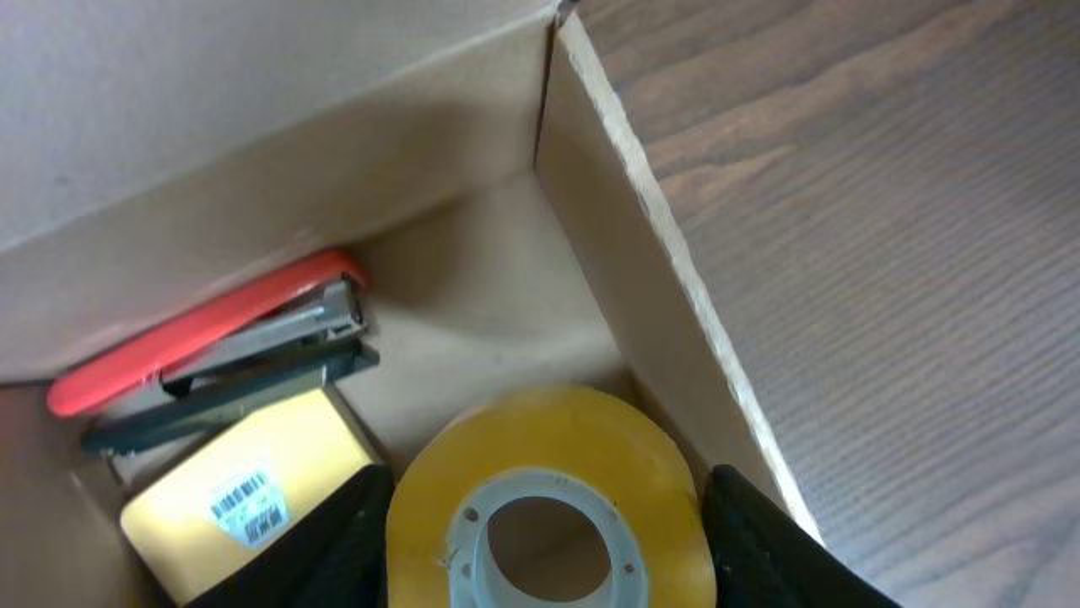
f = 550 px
If the stapler at (267, 343) were in the middle of the frame, which direction, right or left, would the camera turn to put the yellow tape roll at (561, 431) there instead?

right

Horizontally speaking, is the stapler at (267, 343) between the yellow tape roll at (561, 431) and the left edge of the image?

yes

